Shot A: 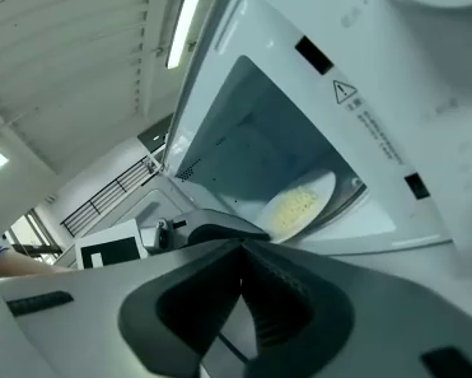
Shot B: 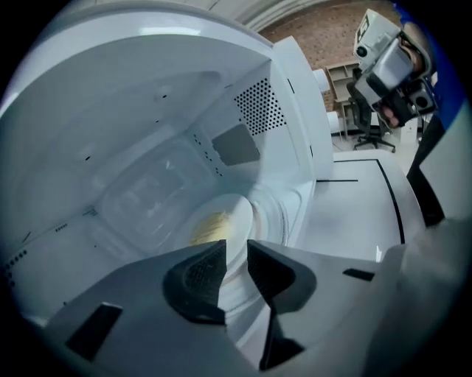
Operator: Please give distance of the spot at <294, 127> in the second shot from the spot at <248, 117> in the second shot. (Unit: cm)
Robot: 6.7
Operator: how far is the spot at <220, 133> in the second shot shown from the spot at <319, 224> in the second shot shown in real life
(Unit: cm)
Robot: 23.8
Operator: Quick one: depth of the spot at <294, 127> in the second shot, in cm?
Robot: 12.6
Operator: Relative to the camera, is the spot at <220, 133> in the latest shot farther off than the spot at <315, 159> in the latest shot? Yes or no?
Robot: Yes.
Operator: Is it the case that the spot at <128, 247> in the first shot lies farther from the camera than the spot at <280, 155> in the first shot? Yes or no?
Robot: No.
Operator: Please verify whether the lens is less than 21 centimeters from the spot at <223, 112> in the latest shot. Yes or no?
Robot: Yes.
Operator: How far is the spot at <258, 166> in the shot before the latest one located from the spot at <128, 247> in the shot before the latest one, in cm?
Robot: 33.1
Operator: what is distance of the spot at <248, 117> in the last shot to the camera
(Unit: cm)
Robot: 15.0
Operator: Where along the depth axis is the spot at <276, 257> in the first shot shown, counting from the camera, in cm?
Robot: 8.9
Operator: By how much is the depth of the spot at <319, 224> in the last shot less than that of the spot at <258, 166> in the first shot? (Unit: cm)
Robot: 29.2
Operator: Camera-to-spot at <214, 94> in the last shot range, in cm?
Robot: 14.2
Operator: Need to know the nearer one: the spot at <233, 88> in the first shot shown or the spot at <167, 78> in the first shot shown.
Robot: spot at <233, 88> in the first shot shown
